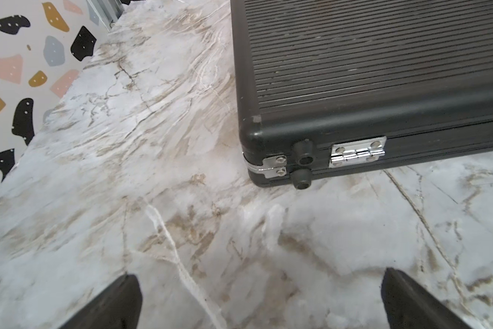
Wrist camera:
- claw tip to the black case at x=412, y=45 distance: 6 in
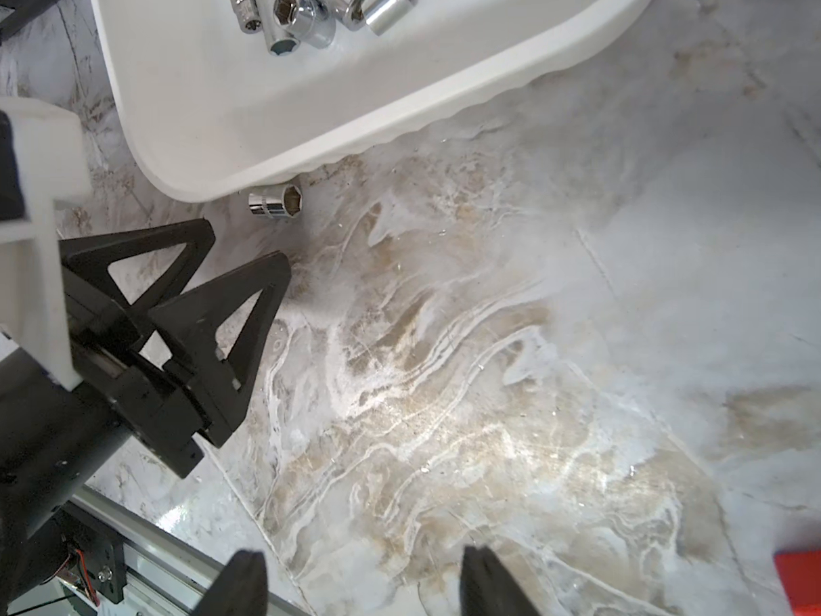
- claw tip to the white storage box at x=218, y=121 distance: 10 in
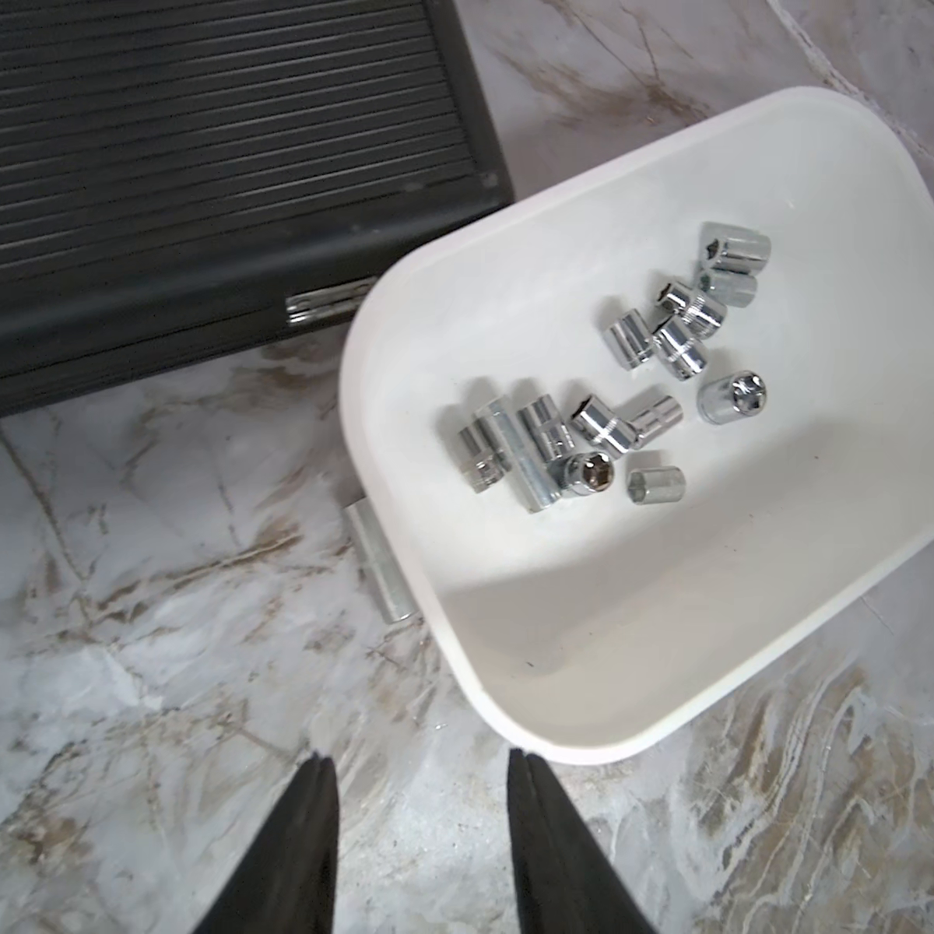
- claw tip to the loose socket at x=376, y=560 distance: 4 in
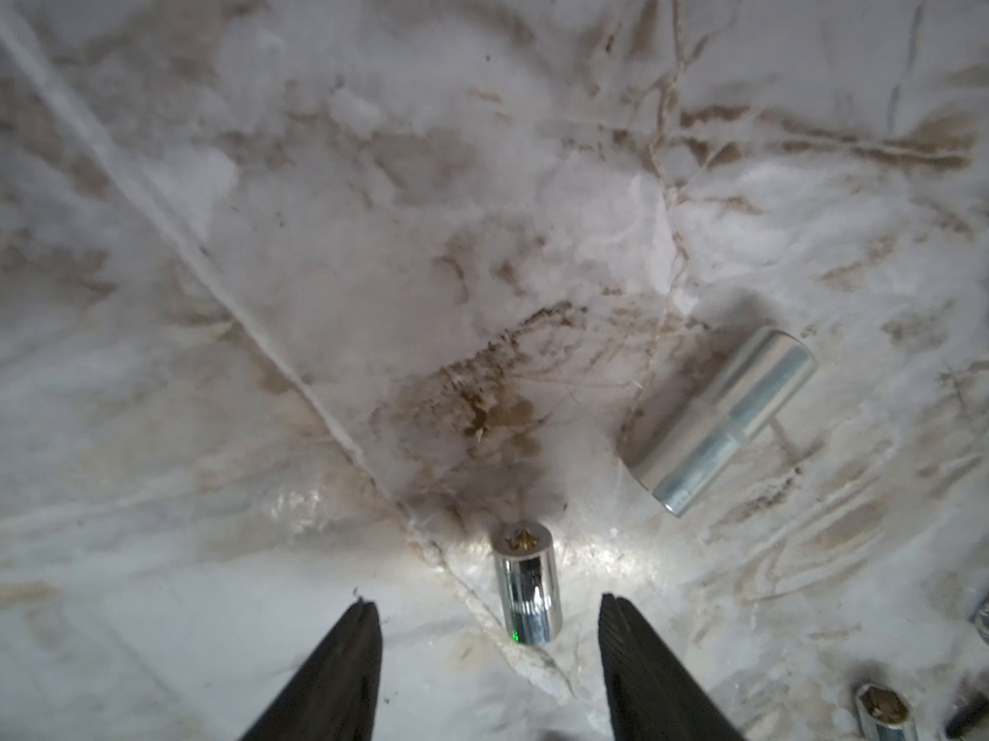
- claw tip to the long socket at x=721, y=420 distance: 3 in
